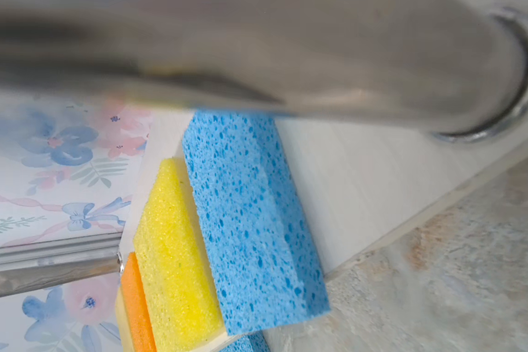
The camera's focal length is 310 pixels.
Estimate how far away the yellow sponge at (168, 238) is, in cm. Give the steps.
Physical size: about 11.5 cm
Opposite edges: (156, 180), (192, 348)
Size in the image = sqrt((192 - 156)^2 + (348 - 180)^2) = 172 px
Depth = focal length * physical size / size in the image = 310 * 11.5 / 172 = 20.7 cm
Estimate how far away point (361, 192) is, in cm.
11.0
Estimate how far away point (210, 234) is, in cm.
17.4
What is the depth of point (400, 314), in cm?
17.2
